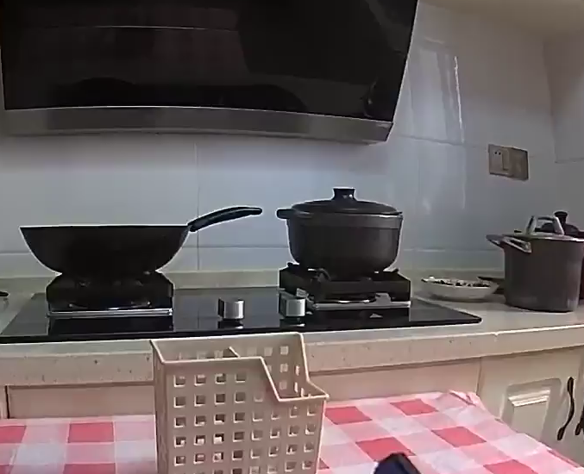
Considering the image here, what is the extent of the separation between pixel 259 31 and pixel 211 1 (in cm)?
12.1

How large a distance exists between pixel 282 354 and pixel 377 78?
0.89 metres

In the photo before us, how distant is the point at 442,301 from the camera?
3.726 feet

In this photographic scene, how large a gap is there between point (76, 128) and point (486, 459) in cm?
98.7

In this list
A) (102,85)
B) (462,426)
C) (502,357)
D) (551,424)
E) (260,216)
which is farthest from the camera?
(260,216)

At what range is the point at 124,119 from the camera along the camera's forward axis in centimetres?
109.2

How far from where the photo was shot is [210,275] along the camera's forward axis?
4.092 feet

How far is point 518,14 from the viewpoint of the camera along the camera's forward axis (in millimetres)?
1468

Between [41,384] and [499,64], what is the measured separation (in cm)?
158.6

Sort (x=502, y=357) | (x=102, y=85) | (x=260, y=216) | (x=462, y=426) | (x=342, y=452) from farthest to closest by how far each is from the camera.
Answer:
(x=260, y=216) > (x=102, y=85) > (x=502, y=357) > (x=462, y=426) > (x=342, y=452)

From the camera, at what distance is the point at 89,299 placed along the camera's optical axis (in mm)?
823

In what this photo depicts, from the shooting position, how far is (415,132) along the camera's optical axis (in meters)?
1.46

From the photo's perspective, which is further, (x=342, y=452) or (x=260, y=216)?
(x=260, y=216)

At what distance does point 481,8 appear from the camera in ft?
4.81

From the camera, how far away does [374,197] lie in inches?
55.83

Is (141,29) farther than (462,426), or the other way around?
(141,29)

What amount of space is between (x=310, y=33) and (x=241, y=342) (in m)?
0.83

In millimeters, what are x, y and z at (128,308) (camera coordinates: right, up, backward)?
(-267, -116, -842)

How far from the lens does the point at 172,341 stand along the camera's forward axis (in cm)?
48.3

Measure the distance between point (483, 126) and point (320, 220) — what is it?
85.5 cm

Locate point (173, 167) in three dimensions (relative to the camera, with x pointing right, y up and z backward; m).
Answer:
(-0.271, 0.165, -1.226)

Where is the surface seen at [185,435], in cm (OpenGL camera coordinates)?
(-8.3, -16.2, -40.8)
